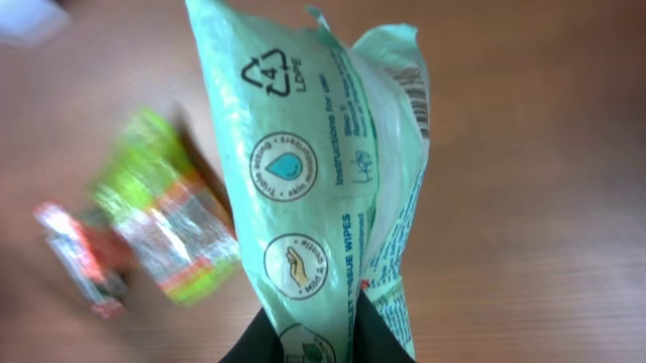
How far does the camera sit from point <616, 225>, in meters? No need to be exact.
Point <616, 225> has a depth from the camera of 0.24 meters.
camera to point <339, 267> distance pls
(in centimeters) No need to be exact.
The distance from the camera to point <339, 267> is 7 centimeters.
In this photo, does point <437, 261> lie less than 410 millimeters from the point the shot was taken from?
yes
